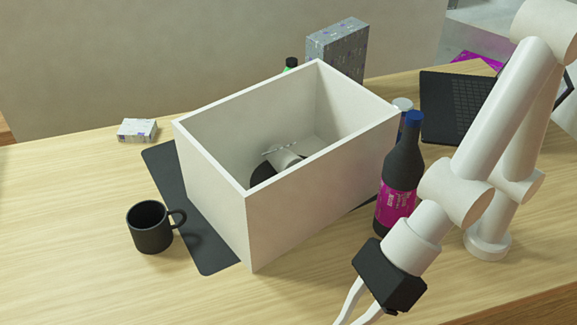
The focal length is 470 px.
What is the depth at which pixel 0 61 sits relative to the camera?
1316mm

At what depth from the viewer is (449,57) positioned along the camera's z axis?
1987mm

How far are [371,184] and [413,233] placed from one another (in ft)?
1.400

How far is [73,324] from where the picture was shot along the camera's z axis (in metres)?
0.859

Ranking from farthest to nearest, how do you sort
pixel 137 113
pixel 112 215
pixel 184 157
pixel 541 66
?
pixel 137 113 → pixel 112 215 → pixel 184 157 → pixel 541 66

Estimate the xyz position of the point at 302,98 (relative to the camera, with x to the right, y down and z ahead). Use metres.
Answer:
(0.035, -0.152, 1.133)

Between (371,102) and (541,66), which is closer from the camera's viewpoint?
(541,66)

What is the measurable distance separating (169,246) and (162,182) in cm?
19.4

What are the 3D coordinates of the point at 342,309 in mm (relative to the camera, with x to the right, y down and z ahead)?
(81, 218, 702)

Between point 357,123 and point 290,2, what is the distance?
58.2 centimetres

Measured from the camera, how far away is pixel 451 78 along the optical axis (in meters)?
1.412

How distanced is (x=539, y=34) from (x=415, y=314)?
0.530 meters

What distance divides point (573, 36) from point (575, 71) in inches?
43.84

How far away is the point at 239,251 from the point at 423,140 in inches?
22.35

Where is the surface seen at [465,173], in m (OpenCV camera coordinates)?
(0.224, 0.013, 0.600)

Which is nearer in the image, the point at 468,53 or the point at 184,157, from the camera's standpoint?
the point at 184,157

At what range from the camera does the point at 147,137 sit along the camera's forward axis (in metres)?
1.207

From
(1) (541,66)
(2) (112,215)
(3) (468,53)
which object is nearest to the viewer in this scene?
(1) (541,66)

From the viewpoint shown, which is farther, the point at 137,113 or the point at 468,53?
the point at 468,53

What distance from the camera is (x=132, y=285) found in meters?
0.916

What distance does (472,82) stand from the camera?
1.394 m

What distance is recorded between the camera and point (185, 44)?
1446 millimetres

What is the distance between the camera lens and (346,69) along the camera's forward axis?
126.7cm
